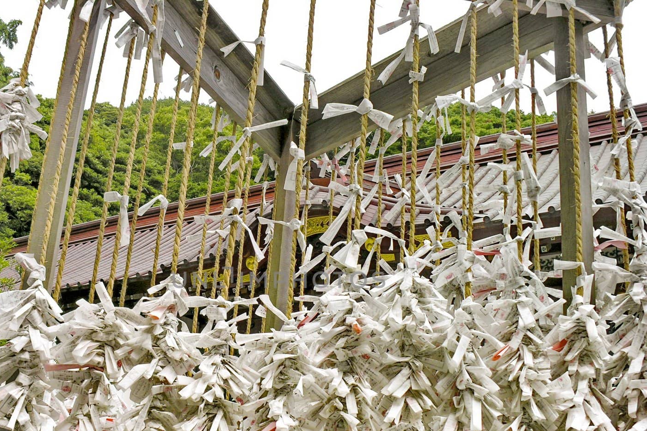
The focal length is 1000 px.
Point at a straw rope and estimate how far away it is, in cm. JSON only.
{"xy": [80, 166], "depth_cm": 272.0}
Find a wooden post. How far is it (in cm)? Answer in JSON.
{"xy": [568, 155], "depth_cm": 250.6}
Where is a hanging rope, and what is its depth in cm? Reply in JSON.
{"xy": [471, 141], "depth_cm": 239.0}
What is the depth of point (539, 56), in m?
2.832
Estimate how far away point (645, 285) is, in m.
2.231
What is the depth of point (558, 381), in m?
2.185
